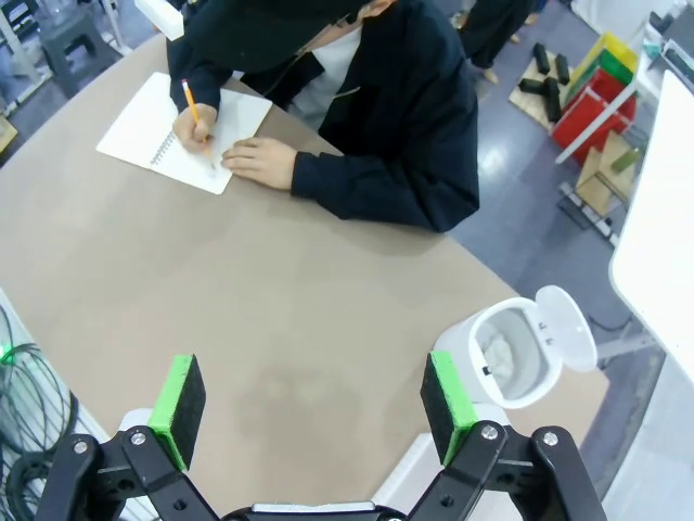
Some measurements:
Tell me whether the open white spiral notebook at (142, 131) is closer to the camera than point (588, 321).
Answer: Yes
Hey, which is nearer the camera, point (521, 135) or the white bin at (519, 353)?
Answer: Point (521, 135) and the white bin at (519, 353) differ in depth, and the closer of them is the white bin at (519, 353).
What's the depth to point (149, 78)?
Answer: In camera coordinates, point (149, 78) has a depth of 67.0 cm.
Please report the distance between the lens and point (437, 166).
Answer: Point (437, 166) has a depth from the camera of 57.4 cm.
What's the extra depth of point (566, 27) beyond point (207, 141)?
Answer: Behind point (207, 141), at a greater camera distance, sits point (566, 27), by 180.6 cm.
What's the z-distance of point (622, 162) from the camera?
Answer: Seen from the camera, point (622, 162) lies at a depth of 142.7 cm.
